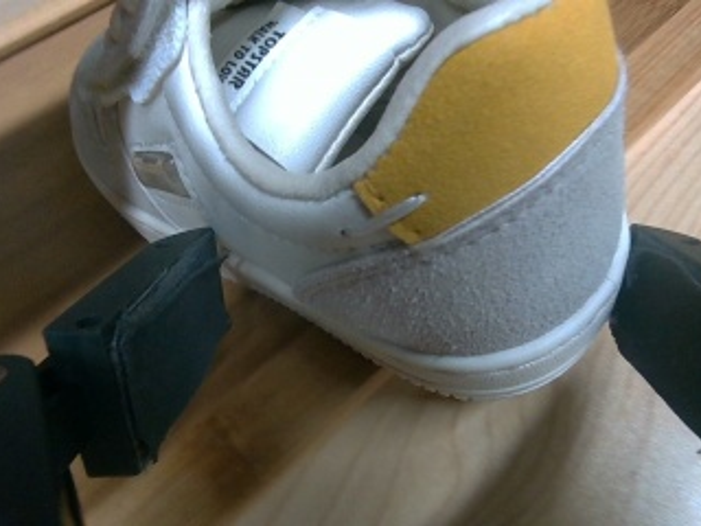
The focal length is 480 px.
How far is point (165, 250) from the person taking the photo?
0.086 metres

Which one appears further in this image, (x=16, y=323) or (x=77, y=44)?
(x=77, y=44)

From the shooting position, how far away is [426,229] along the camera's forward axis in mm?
70

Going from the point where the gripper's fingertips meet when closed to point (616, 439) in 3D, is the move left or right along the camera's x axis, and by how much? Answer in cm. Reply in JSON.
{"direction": "right", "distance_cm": 3.9}

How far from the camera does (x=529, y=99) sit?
0.201 feet

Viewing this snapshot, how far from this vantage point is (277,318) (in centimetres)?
11.9

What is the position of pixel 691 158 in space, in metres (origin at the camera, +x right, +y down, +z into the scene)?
(0.097, -0.030, 0.128)

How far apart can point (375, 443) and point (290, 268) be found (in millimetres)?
46

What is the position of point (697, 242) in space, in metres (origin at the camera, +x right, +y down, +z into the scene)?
(0.061, -0.004, 0.078)

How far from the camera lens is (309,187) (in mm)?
77

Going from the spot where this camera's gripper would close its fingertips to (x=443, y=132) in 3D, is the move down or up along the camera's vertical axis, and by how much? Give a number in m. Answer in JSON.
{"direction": "up", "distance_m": 0.024}

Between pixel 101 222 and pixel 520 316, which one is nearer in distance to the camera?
pixel 520 316

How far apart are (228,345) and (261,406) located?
1.7 centimetres

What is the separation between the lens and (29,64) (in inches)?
8.03

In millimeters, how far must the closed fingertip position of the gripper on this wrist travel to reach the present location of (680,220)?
72

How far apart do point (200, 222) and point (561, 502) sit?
0.310ft

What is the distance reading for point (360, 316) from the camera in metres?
0.088

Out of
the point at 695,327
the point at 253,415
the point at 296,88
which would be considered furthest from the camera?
the point at 253,415

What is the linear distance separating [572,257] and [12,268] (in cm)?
15.9

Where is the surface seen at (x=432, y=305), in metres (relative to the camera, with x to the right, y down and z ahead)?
(0.014, 0.007, 0.079)

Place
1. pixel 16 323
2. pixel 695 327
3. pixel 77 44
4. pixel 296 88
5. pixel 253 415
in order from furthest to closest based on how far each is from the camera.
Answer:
pixel 77 44
pixel 16 323
pixel 253 415
pixel 296 88
pixel 695 327

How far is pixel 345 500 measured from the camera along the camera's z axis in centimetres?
10.2

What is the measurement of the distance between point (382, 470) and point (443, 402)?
2.0cm

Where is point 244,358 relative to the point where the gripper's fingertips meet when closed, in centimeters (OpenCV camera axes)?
(-4.5, 1.8, 1.0)

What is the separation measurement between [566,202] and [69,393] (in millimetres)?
72

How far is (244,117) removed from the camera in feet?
0.282

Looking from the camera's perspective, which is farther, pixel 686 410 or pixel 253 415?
pixel 253 415
